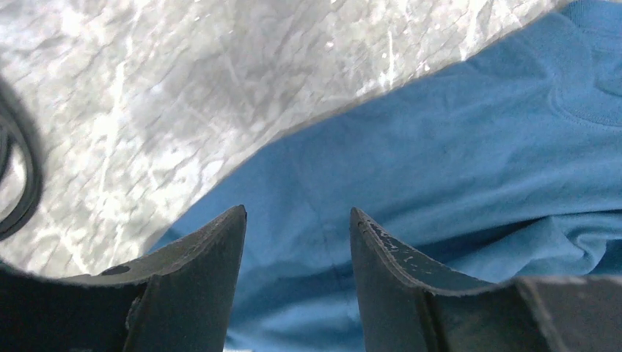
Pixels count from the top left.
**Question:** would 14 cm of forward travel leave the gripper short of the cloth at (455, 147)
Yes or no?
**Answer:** No

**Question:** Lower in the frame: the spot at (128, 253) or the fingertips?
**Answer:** The spot at (128, 253)

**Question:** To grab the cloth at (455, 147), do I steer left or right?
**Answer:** Right

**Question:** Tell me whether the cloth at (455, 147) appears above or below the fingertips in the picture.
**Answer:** Above

